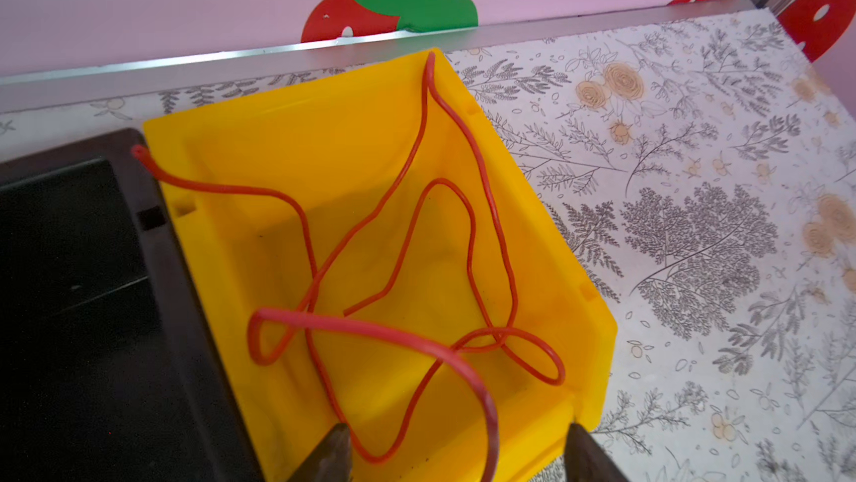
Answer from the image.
Input: Q: in the gripper frame, how should the end effector translate to align with the yellow bin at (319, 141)? Answer in a sentence.
Output: Correction is 60 mm to the left and 62 mm up.
Input: How far in front of the end effector tip, along its axis, is the yellow bin? Tell me briefly.
Output: 92 mm or so.
